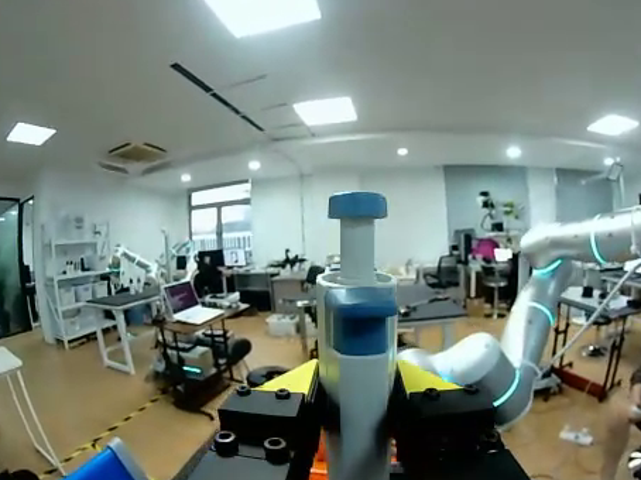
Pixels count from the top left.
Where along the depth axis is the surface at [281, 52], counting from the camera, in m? 1.92
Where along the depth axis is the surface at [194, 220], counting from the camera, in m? 5.87
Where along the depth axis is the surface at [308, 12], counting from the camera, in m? 1.39
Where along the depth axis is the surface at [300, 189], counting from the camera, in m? 5.47
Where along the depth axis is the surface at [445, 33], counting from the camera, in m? 1.60
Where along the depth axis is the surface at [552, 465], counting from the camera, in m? 0.88
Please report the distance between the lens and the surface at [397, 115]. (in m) 3.18
